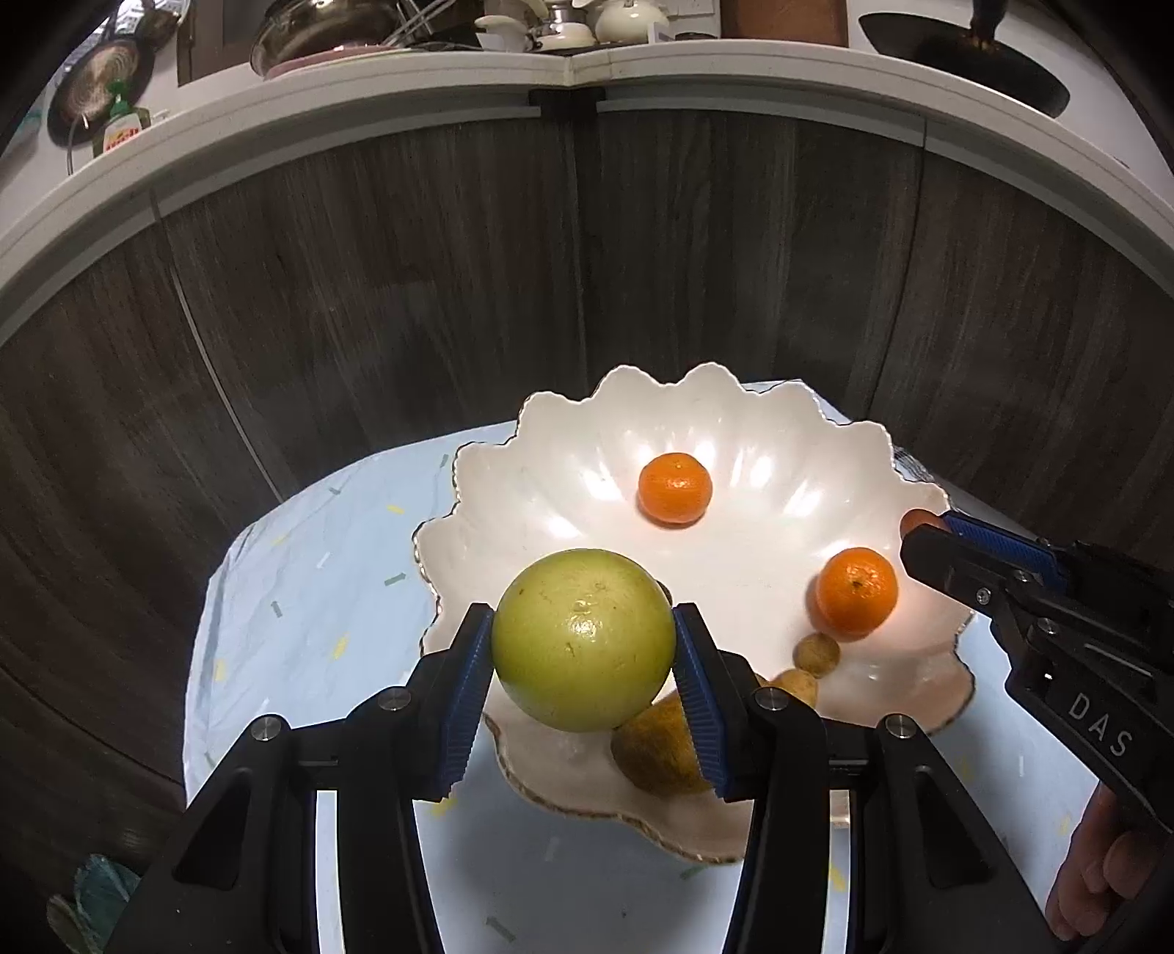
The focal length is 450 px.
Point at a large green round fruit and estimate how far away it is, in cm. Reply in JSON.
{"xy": [585, 637], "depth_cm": 9.1}
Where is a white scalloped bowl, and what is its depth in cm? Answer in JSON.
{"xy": [805, 488], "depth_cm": 27.2}
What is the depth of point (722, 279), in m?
0.417
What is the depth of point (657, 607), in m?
0.101
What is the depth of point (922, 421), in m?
0.345
